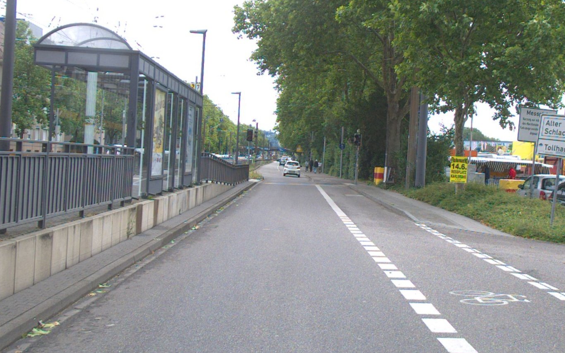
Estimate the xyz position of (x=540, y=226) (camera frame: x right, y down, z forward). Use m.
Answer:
(6.23, 1.15, 15.82)

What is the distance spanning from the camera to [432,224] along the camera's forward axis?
1714cm

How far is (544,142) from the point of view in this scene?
16.3 metres

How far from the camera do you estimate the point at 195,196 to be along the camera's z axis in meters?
18.3

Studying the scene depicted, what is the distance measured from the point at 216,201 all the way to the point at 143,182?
8.68m

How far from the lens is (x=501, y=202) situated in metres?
19.3

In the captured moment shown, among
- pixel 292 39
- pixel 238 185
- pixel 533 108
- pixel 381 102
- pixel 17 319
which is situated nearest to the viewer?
pixel 17 319

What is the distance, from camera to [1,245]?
6.34 meters

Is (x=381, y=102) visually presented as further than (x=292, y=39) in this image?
Yes

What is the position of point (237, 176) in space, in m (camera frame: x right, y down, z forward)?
(-2.23, -0.02, 33.39)

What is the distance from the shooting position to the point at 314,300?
7266 mm

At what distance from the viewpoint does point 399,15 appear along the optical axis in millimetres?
21710

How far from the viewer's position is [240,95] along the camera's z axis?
35.5 m

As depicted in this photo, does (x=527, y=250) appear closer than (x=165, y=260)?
No

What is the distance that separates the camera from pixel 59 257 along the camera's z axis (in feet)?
25.8

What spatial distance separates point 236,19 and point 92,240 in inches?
1265

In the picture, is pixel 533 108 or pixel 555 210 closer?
pixel 555 210

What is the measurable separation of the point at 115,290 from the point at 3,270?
1.55m

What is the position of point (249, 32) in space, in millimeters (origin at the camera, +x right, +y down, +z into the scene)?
(-1991, -8213, 39930)

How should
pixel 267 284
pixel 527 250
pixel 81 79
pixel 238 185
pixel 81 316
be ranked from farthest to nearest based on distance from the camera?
pixel 238 185, pixel 81 79, pixel 527 250, pixel 267 284, pixel 81 316

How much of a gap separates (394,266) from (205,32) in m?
13.1

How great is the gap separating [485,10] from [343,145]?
4255 cm

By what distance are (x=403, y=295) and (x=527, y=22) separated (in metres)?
15.5
